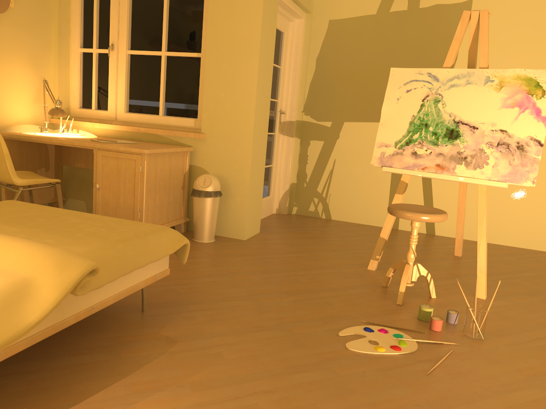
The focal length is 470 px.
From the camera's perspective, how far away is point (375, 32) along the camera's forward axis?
184 inches

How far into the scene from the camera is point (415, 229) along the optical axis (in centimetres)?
283

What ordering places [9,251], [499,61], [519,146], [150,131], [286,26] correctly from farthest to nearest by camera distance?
[286,26] → [499,61] → [150,131] → [519,146] → [9,251]

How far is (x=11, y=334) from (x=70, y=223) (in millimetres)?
943

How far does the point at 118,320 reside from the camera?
225cm

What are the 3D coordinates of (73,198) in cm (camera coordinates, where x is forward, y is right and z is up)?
(444, -187, 6)

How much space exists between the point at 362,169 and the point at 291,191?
0.81m

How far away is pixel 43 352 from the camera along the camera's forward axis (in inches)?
74.8

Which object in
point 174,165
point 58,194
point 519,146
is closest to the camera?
point 519,146

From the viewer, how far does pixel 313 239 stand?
13.5 feet

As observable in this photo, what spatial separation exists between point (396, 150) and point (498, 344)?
1462mm

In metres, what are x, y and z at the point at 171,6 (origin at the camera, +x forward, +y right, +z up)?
(4.01, -0.86, 1.68)

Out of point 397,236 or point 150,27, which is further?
point 397,236

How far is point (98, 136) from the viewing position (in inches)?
168

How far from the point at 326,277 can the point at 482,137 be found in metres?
1.35

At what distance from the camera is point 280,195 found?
16.8ft

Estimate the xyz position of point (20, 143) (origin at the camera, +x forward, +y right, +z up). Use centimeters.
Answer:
(389, -208, 50)

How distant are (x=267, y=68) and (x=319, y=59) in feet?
3.99

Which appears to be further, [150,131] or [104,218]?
[150,131]

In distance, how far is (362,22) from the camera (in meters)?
4.70

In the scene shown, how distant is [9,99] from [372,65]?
333 centimetres

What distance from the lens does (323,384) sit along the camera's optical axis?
184cm

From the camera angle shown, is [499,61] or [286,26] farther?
[286,26]
